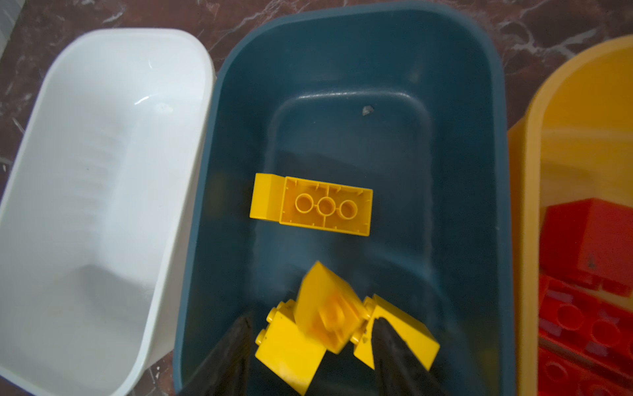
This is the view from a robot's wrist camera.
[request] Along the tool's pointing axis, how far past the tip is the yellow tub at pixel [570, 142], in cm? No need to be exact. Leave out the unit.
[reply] 9
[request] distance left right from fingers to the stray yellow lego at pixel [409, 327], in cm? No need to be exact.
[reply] 6 right
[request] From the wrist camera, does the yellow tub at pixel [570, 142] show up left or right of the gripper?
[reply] right
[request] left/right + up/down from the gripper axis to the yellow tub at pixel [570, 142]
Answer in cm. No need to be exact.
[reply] 18 right and 5 up
